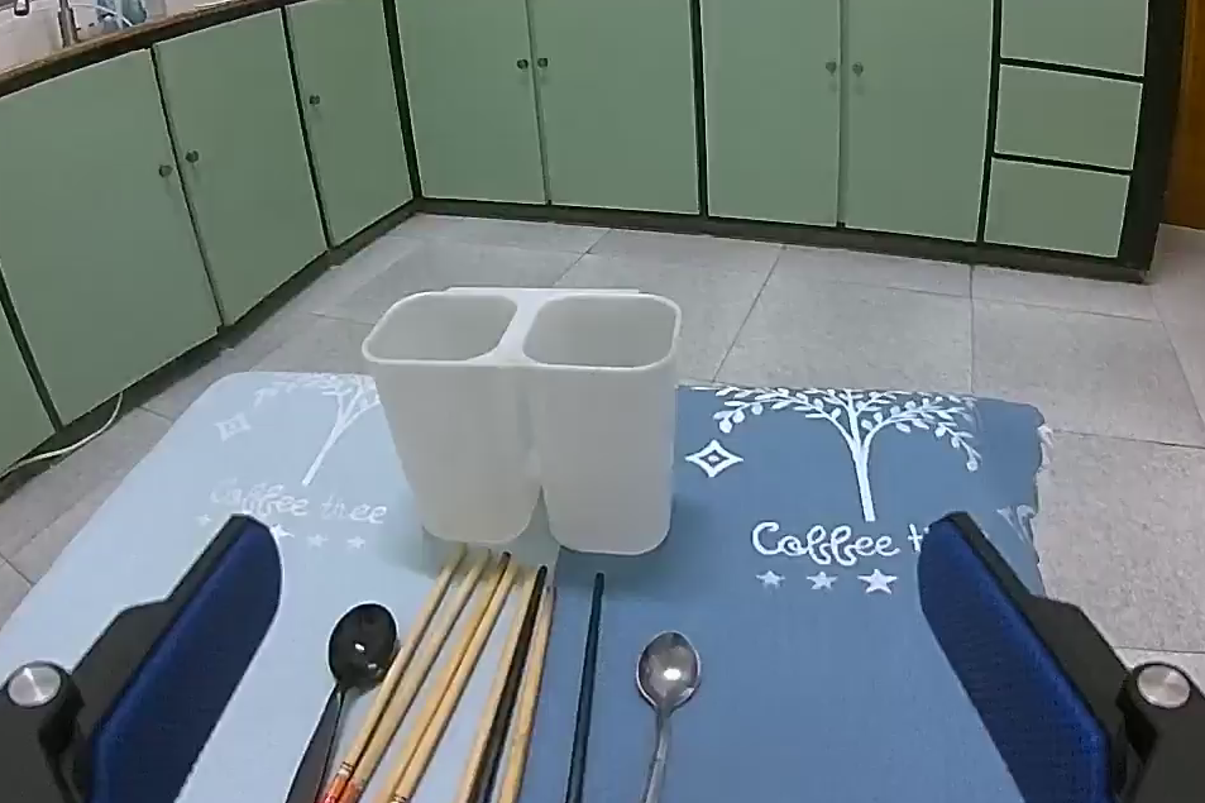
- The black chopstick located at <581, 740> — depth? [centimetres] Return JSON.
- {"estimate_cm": 29.7}
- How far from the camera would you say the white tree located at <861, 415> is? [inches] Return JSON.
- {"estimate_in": 19.2}
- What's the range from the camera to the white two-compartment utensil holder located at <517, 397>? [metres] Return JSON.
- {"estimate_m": 0.362}
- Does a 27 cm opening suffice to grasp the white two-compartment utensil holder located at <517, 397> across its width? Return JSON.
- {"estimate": true}
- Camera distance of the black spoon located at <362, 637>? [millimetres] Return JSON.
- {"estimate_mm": 341}
